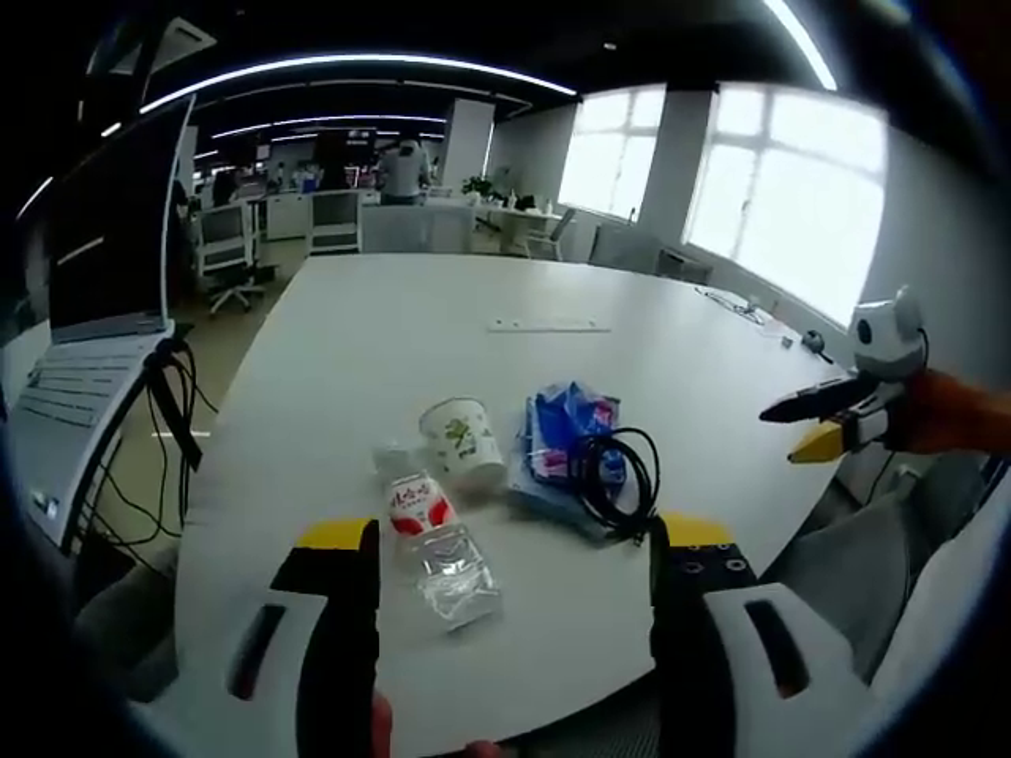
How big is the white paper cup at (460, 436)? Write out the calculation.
Actual span ≈ 9.7 cm
Edge pixels: (444, 401), (486, 491)
Span in the image = √((486 - 444)² + (491 - 401)²) = 99 px
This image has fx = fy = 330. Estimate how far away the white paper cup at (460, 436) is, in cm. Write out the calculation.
Depth = focal length · actual span / span in the image = 330 · 9.7 / 99 = 32.3 cm
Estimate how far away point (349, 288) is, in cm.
71.6
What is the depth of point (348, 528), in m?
0.091
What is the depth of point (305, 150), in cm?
417.2
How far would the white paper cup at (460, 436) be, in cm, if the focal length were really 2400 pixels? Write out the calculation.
Depth = focal length · actual span / span in the image = 2400 · 9.7 / 99 = 235.2 cm
